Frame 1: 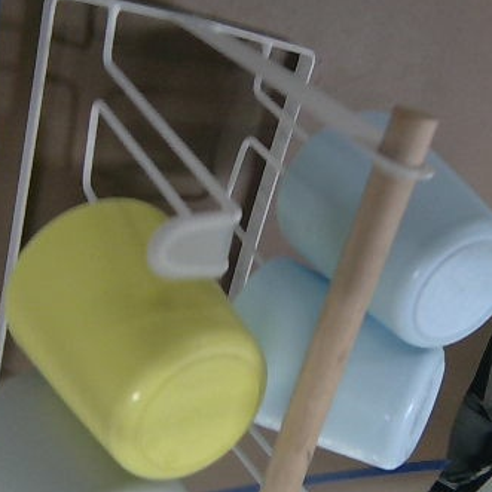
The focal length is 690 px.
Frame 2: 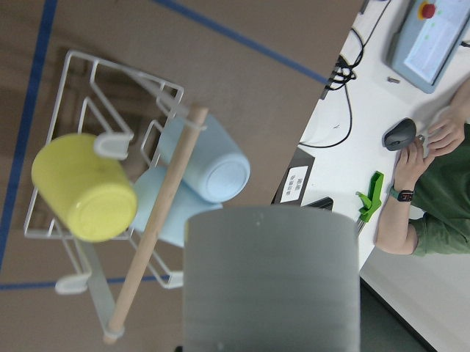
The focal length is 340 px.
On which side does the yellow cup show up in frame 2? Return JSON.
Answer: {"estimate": "left"}
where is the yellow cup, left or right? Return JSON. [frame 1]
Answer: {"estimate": "left"}
